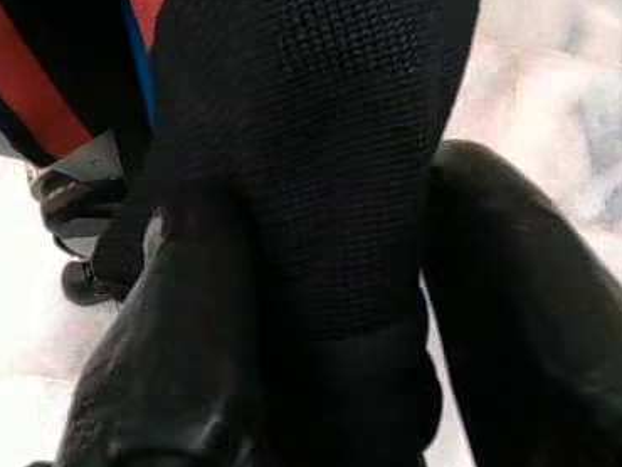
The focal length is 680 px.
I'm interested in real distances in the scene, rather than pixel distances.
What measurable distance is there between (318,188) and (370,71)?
0.047 ft

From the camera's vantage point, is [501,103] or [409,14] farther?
[501,103]

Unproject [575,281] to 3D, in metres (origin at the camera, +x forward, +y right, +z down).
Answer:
(0.066, 0.025, 0.005)

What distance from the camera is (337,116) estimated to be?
7.3 centimetres

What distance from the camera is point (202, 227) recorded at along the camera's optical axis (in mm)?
77

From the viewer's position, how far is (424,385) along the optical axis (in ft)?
0.293

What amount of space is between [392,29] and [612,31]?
106.4 centimetres

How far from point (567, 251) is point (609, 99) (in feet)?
3.258

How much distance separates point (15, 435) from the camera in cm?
77.1

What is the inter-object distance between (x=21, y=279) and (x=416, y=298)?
0.838m

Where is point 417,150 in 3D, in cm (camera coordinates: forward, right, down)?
(7.5, 1.2, -0.9)

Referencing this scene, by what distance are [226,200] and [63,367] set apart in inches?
31.07

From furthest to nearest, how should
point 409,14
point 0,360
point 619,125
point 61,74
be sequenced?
point 619,125
point 0,360
point 61,74
point 409,14

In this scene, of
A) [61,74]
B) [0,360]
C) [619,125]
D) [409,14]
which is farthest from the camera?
[619,125]

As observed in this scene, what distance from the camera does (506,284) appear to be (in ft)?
0.230

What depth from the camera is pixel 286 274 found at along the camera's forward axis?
3.22 inches

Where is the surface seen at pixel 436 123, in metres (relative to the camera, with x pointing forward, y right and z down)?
(0.077, 0.014, -0.012)

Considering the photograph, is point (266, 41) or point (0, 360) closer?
point (266, 41)

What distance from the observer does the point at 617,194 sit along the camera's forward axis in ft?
3.012

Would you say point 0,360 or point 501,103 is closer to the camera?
point 0,360

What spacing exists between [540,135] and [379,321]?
3.031 ft

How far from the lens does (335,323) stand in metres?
0.082

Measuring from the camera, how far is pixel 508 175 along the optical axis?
0.084 m
